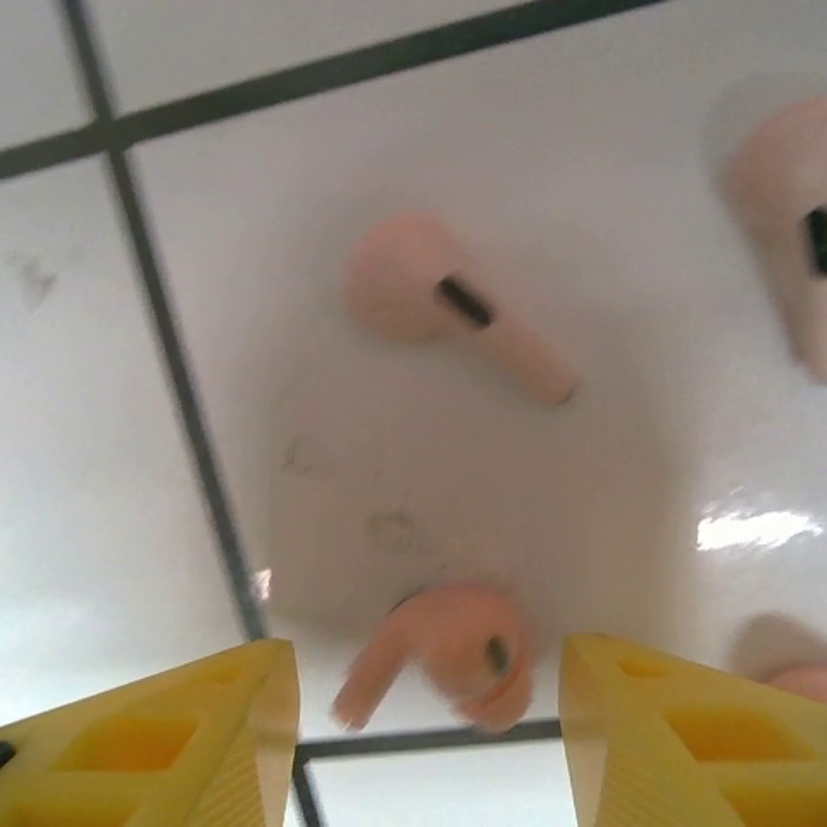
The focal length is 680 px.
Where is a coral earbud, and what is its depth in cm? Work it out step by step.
Position in the image: (457, 652)
Endpoints: (358, 655), (532, 657)
Size in pixels = √((532 - 358)² + (657 - 655)²) = 174 px
True size ≈ 2.7 cm
Depth = focal length × true size / size in pixels = 680 × 2.7 / 174 = 10.6 cm
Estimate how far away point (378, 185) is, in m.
0.089
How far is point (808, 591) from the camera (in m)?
0.096
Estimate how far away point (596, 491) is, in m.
0.096
